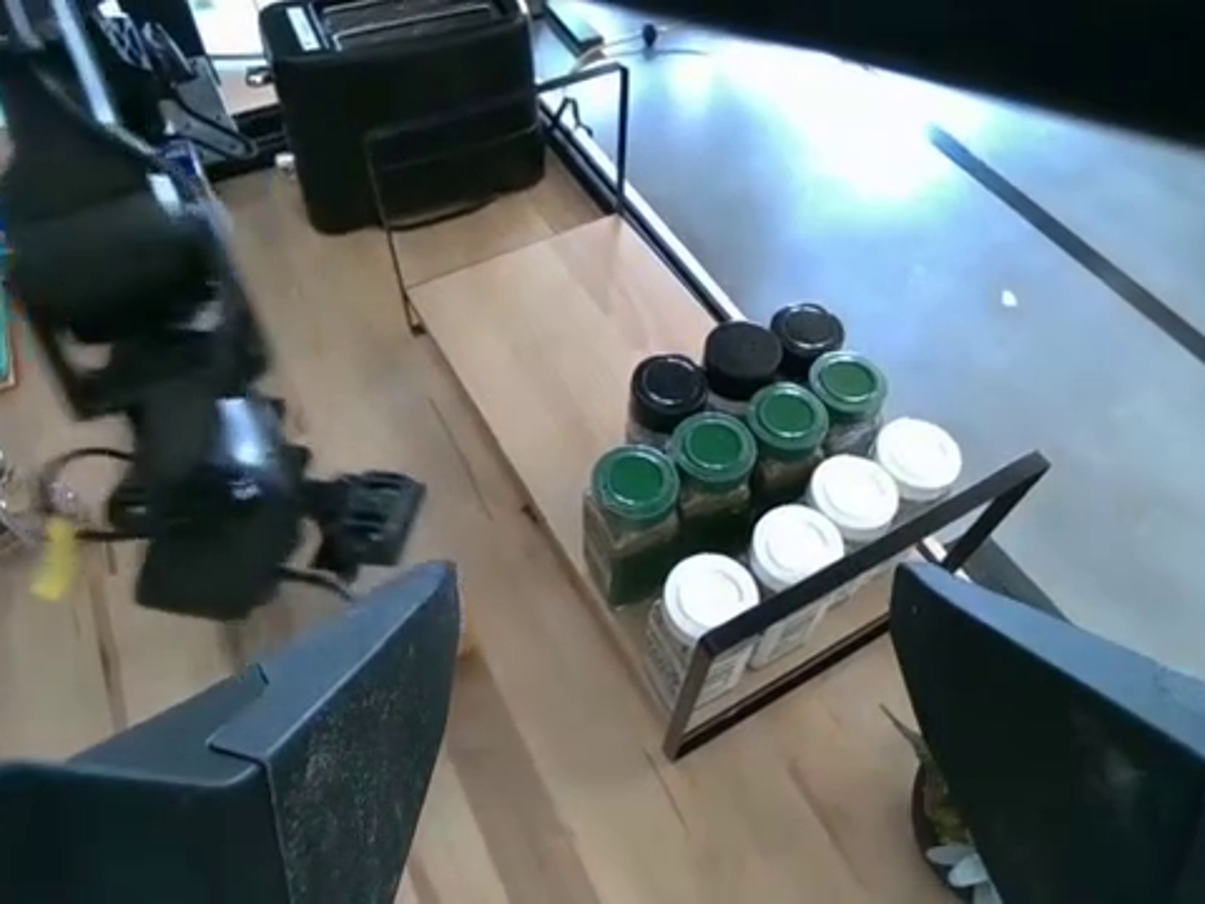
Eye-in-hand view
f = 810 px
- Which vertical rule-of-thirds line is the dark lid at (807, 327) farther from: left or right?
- left
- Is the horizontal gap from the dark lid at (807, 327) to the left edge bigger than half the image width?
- yes
